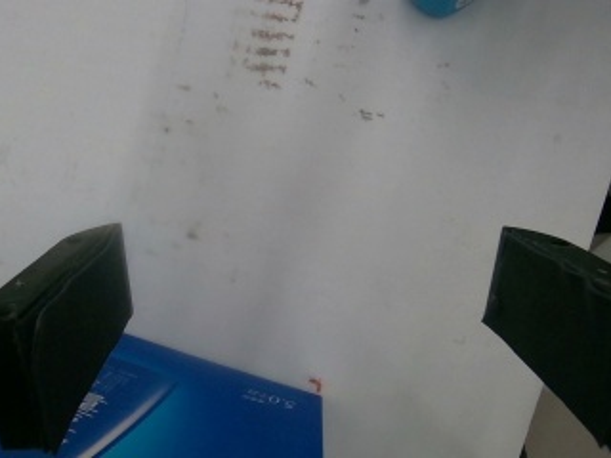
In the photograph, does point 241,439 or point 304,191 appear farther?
point 304,191

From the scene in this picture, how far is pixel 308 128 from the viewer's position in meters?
0.283

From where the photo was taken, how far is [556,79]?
281mm

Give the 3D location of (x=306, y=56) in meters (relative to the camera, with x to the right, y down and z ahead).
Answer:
(0.000, -0.117, 0.281)

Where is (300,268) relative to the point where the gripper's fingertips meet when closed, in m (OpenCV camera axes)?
(-0.003, 0.019, 0.173)

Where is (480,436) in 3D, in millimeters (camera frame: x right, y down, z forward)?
(118, 141, 291)

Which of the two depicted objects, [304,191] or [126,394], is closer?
[126,394]

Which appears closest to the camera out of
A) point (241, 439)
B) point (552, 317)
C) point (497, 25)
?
point (552, 317)

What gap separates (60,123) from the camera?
284 mm

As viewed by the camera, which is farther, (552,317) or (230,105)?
(230,105)

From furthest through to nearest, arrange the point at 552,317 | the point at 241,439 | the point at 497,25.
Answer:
1. the point at 497,25
2. the point at 241,439
3. the point at 552,317

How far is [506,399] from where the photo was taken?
11.41 inches

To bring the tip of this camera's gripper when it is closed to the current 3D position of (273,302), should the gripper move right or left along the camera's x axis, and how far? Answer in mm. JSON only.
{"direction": "left", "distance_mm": 22}

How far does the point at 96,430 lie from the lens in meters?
0.180

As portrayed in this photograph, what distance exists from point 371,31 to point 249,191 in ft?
0.440

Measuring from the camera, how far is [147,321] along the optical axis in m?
0.290

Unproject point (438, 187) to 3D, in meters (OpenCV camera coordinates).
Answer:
(0.087, -0.027, 0.284)

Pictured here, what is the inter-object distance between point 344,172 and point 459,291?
0.361 feet

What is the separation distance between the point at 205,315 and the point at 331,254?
0.099 meters

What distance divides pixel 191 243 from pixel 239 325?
6.7cm

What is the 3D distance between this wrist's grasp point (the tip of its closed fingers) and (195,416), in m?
0.152

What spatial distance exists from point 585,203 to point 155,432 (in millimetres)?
292

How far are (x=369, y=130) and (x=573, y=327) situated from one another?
22.3cm

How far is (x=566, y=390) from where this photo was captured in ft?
0.255

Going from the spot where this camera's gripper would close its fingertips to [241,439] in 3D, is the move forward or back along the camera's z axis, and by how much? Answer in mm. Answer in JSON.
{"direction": "forward", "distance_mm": 98}

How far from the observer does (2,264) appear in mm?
289

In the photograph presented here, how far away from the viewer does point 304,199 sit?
0.285 metres
